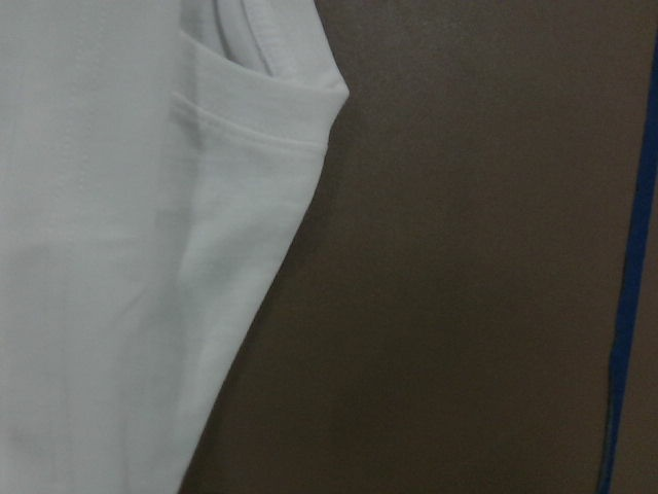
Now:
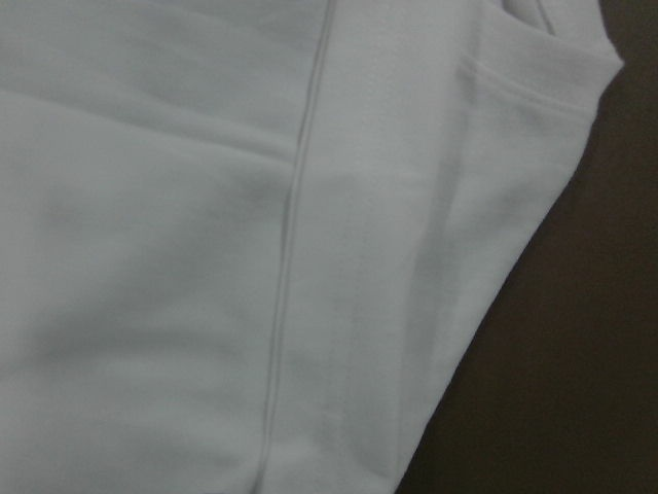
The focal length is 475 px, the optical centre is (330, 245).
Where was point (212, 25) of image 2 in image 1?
out of view
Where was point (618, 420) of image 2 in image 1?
[389, 441]
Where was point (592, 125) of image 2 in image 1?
[330, 155]
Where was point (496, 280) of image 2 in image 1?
[241, 323]
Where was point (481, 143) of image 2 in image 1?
[207, 189]
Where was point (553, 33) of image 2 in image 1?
[271, 71]
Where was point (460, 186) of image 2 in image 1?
[189, 235]
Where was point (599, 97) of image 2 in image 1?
[329, 129]
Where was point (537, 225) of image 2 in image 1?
[279, 262]
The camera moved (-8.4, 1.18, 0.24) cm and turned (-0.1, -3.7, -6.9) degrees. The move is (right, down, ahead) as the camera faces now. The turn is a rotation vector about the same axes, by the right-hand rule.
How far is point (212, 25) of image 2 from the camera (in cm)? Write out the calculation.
In image 1: out of view, so can't triangulate
Depth: about 15.5 cm
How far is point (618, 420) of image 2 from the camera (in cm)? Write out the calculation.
In image 1: (389, 441)
Lens distortion: small
Without the rotation = (389, 441) rotated by (0.1, 3.7, 6.9) degrees = (396, 449)
Shift in x = 396 - 618 = -222 px
Pixels from centre = 396 - 330 = 66 px
Depth = (focal length * move right - pixels from centre * move ahead) / shift = (475 * (-8.4) - 66 * 0.24) / (-222) = (-3990 - 15.84) / (-222) = -4005.84 / (-222) = 18.0 cm
